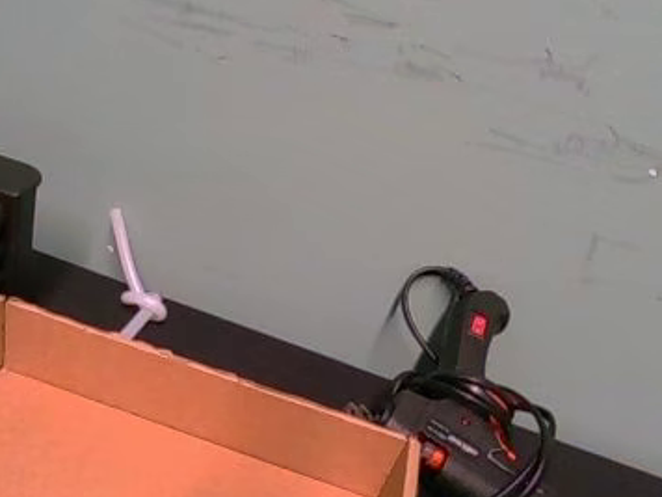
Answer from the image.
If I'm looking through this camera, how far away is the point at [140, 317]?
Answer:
38.4 cm
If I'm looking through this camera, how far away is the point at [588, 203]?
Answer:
36.4 cm
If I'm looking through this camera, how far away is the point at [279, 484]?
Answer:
31.8 cm
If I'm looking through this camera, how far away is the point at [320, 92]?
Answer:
36.9 cm
